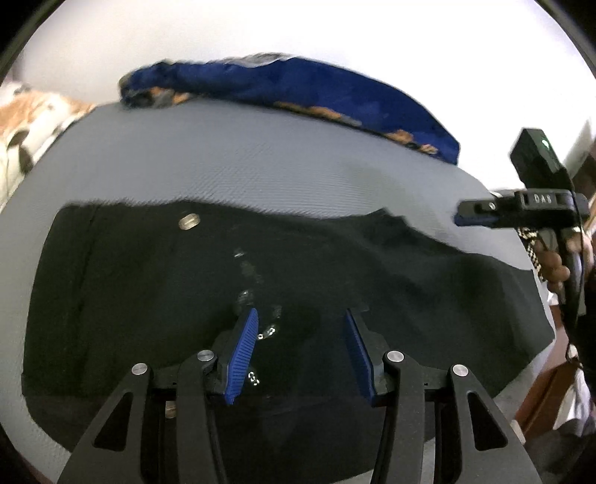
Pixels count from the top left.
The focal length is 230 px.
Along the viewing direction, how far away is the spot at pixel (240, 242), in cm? 15.0 centimetres
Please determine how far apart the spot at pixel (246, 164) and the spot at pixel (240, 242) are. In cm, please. 13.5 centimetres
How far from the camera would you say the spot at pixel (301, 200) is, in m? 0.230 metres
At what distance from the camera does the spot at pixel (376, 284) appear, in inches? 6.8 inches
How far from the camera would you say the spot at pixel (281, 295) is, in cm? 14.0 centimetres
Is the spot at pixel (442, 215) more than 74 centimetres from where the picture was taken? No
